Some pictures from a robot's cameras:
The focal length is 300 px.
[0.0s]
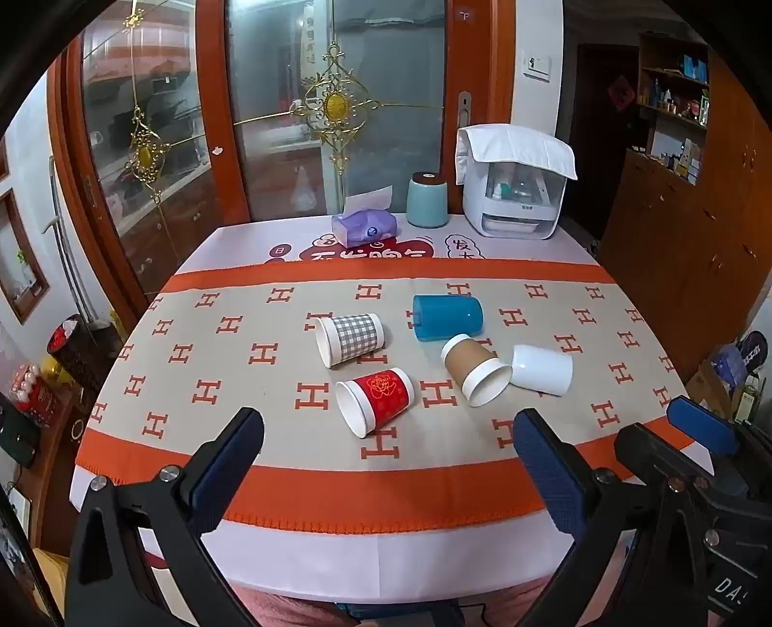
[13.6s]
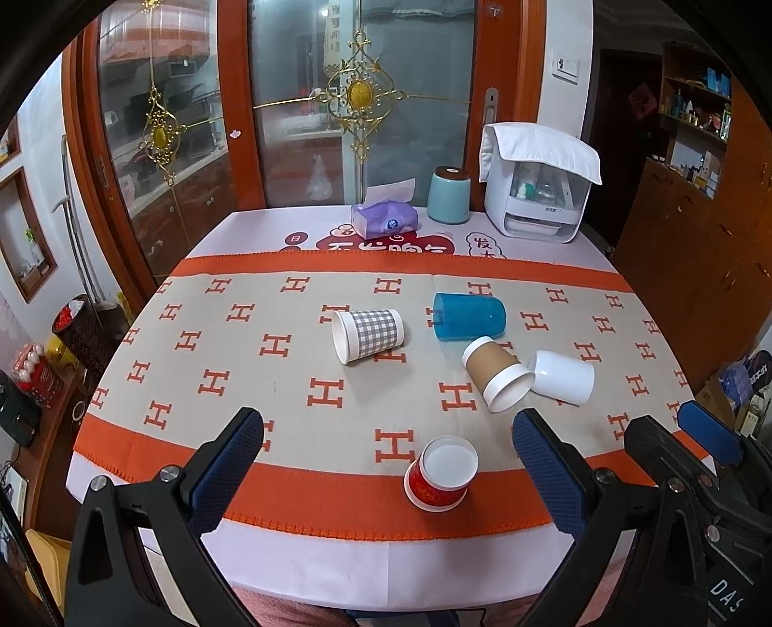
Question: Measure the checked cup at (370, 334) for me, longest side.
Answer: 0.102 m

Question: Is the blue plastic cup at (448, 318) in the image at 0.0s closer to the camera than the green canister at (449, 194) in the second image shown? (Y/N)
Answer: Y

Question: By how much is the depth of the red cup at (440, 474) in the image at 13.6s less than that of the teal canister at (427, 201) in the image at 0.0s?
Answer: 0.465 m

